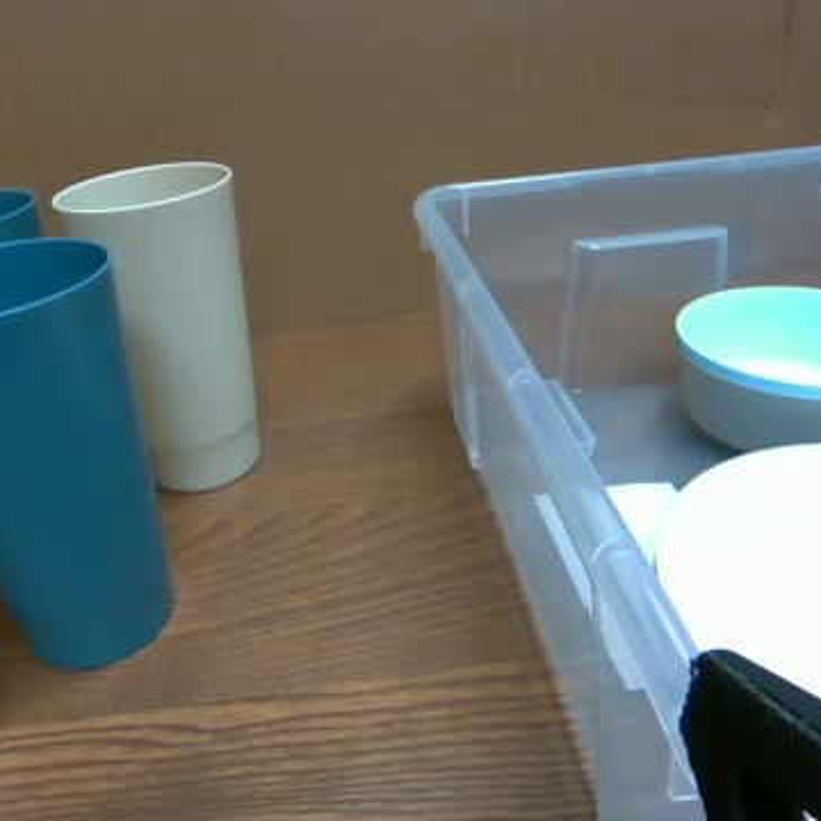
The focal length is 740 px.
gripper pushed 0.6 m where it points... still short of the blue bowl at (810, 361)? Reply YES or NO. Answer: NO
I need to know whether the container at (582, 252) is less than 0.6 m from the hand's fingertips. Reply YES or NO. Answer: YES
State the lateral offset of the blue bowl at (810, 361) with respect to the gripper tips. No need to be exact. Answer in a sentence. Answer: Measured left/right from the fingertips, the blue bowl at (810, 361) sits 0.27 m to the right.
